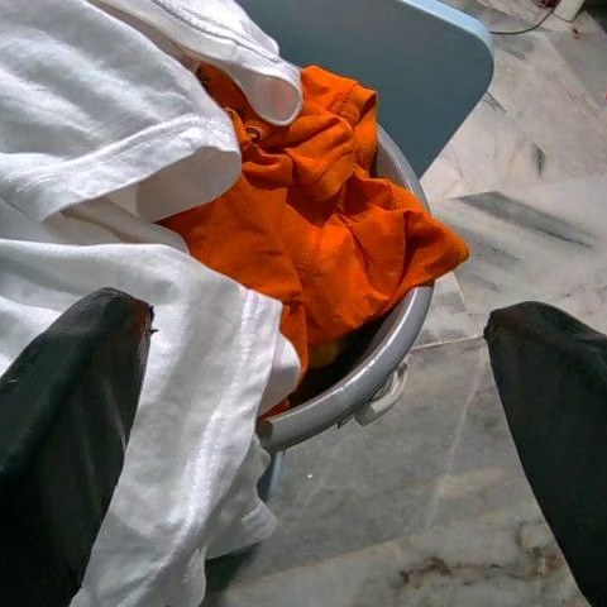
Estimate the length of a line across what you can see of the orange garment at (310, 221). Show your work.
True size ≈ 17.1 cm
Edge pixels: (206, 67), (375, 316)
Apparent size = sqrt((375 - 206)^2 + (316 - 67)^2) = 301 px
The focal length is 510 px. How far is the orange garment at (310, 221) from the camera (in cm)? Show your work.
Distance from the camera = focal length * true size / apparent size = 510 * 17.1 / 301 = 29.0 cm
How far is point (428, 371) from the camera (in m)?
0.923
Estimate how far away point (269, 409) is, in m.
0.243
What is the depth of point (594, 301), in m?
1.065
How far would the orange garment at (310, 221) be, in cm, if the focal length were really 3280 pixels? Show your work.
Distance from the camera = focal length * true size / apparent size = 3280 * 17.1 / 301 = 186.3 cm
